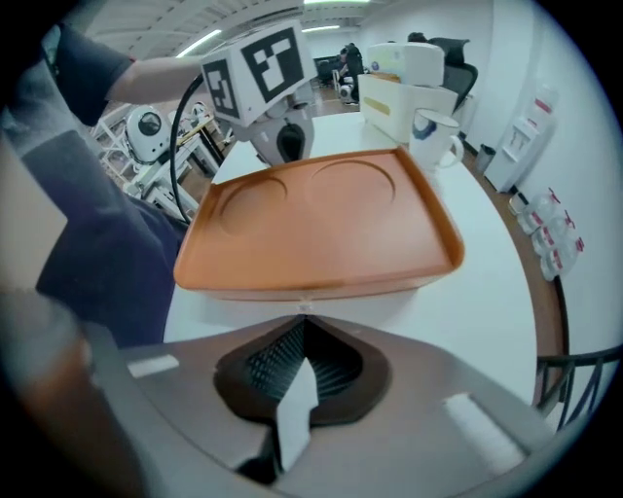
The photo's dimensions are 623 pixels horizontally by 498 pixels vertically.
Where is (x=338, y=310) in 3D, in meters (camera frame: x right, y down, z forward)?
(0.028, 0.069, 0.144)

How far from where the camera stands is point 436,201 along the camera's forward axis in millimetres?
91

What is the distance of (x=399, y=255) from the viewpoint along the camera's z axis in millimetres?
92

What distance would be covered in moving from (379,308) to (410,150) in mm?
261

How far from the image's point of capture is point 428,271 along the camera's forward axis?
0.271 ft

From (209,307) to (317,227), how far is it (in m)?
0.188

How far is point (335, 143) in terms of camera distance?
0.934ft

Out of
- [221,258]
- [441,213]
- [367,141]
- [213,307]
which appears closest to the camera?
[441,213]

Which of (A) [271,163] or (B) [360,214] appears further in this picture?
(A) [271,163]

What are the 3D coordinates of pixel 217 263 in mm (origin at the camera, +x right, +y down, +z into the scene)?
(-86, 17, 120)

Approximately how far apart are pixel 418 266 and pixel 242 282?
129 mm

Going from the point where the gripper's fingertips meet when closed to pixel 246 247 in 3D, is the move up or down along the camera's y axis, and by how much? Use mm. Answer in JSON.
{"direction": "up", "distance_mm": 51}

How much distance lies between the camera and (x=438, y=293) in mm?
126

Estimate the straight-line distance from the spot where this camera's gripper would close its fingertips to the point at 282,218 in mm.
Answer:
81

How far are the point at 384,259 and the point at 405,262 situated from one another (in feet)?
0.047

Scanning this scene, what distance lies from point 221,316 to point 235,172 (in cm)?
32.0

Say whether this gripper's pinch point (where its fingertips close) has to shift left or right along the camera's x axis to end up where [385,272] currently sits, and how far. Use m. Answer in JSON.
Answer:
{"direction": "right", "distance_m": 0.056}

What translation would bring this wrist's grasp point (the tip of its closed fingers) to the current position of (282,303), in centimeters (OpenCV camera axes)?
(-2.5, 1.4, 5.2)

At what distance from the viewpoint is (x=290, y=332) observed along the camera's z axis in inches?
3.43

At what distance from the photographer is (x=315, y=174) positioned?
0.466 feet

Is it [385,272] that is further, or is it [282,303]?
[282,303]

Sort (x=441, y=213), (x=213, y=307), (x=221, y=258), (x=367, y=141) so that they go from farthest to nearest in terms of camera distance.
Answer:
(x=367, y=141) → (x=213, y=307) → (x=221, y=258) → (x=441, y=213)

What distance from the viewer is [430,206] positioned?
98mm

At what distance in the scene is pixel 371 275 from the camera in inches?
3.60

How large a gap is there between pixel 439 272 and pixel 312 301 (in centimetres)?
12.0

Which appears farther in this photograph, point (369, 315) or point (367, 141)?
point (367, 141)

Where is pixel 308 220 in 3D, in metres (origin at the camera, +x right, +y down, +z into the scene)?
(-0.003, -0.020, 0.120)
